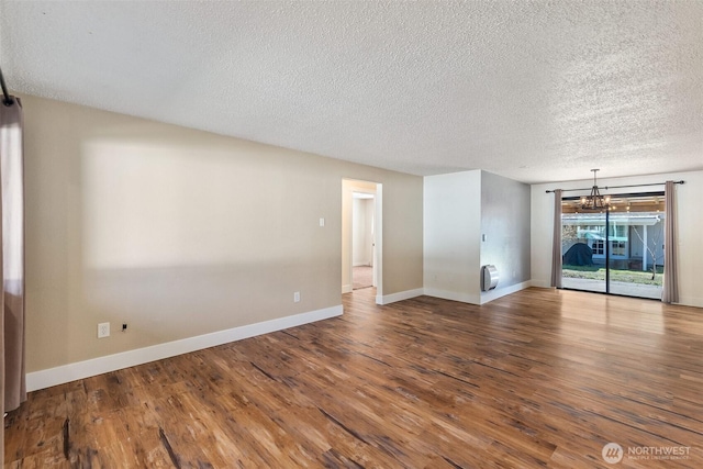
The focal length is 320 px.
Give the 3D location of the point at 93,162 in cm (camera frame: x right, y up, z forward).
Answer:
(-228, 64, 283)

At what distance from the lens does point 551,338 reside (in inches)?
150

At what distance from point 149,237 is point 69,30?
6.05ft

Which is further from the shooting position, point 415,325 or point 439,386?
point 415,325

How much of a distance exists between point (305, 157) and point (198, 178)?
57.2 inches

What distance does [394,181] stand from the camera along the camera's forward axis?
570 centimetres

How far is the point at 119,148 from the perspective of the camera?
2.96 m

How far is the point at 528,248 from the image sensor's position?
23.9 ft

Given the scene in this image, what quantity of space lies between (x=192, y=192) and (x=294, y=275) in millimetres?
1604

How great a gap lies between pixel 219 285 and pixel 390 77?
9.06 feet

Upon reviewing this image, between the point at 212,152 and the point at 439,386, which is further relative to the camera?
the point at 212,152

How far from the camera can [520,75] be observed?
2158mm

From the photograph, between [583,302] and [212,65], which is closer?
[212,65]

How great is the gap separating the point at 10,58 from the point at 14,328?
1797 millimetres

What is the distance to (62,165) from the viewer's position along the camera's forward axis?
106 inches

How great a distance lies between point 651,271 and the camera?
20.2 feet

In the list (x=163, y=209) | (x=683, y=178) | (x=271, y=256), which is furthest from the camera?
(x=683, y=178)

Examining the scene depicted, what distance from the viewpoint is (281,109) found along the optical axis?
2.81 meters

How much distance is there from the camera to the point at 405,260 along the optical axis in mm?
5918

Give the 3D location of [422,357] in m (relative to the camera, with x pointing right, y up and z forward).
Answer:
(0.72, -1.25, 3.26)

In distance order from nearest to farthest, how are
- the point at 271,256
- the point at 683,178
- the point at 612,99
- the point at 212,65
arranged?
the point at 212,65, the point at 612,99, the point at 271,256, the point at 683,178

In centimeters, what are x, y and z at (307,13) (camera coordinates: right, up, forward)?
(-22, 109, 158)

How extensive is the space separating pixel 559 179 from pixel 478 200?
7.96 feet
